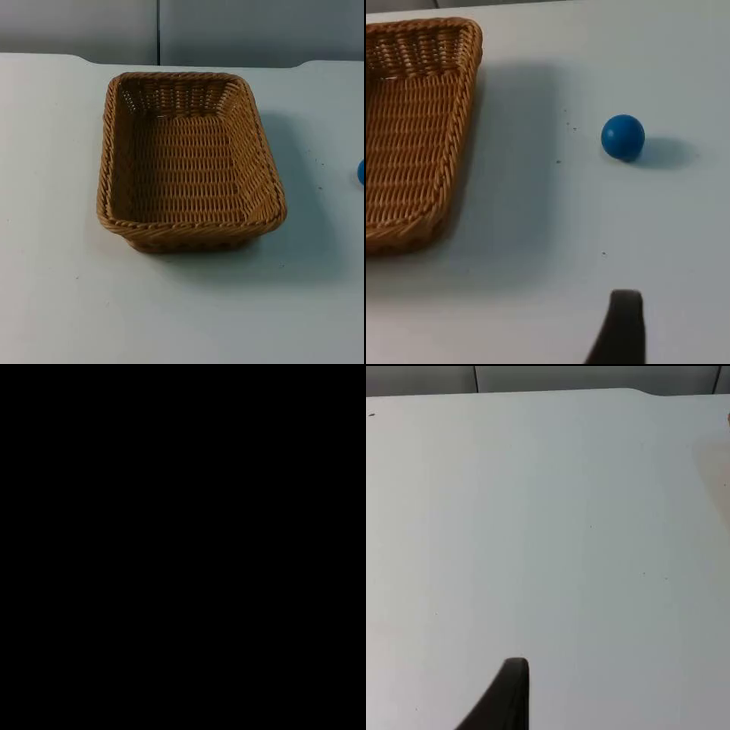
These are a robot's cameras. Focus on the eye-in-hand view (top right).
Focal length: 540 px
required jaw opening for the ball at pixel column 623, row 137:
4.3 centimeters.
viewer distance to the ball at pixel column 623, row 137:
50.8 centimeters.
